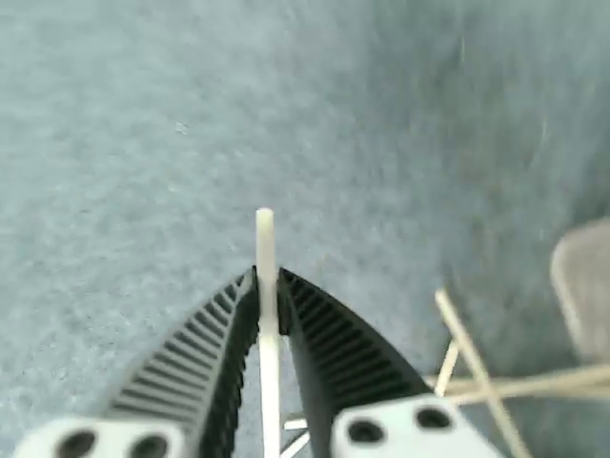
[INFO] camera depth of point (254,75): 10.1 inches
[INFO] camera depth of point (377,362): 3.6 inches
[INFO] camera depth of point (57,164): 11.0 inches
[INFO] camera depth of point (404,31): 9.5 inches
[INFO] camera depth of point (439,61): 9.4 inches
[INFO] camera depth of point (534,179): 9.5 inches
